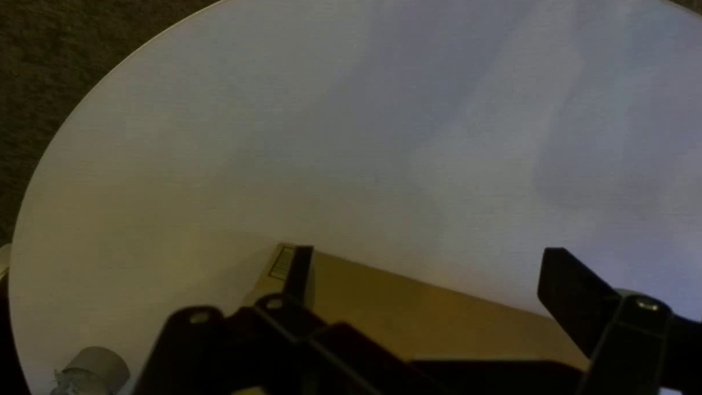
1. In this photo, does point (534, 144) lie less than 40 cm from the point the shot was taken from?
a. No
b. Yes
a.
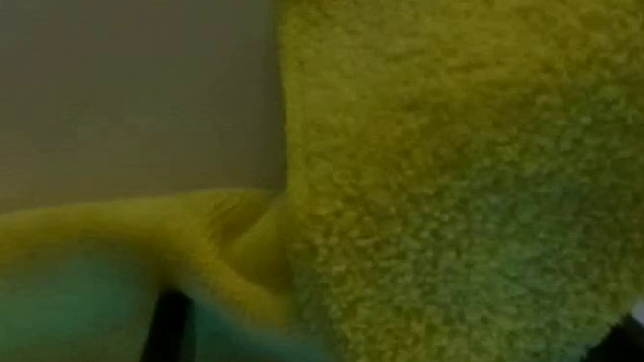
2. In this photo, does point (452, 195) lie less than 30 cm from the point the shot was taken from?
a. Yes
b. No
a.
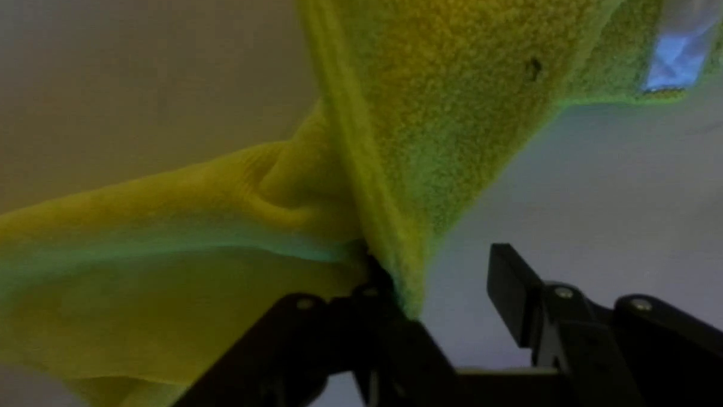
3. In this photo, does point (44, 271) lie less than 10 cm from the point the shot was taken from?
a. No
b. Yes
a.
